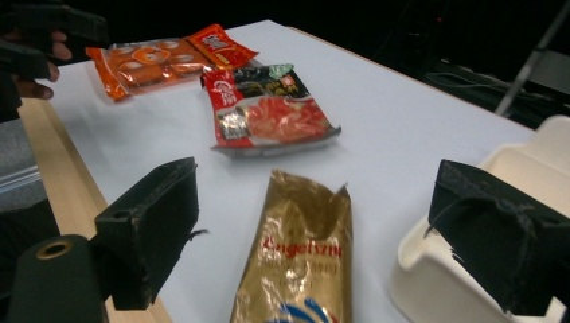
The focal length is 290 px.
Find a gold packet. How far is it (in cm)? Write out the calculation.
Pixel: (303, 269)
Edge pixels: (253, 246), (351, 246)
Size in the image = 351 − 253 = 98 px
Physical size ≈ 7.9 cm
Distance from the camera = focal length × physical size ÷ size in the image = 290 × 7.9 ÷ 98 = 23.4 cm
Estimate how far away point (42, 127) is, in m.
0.384
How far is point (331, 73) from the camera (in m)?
0.524
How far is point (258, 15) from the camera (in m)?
1.505
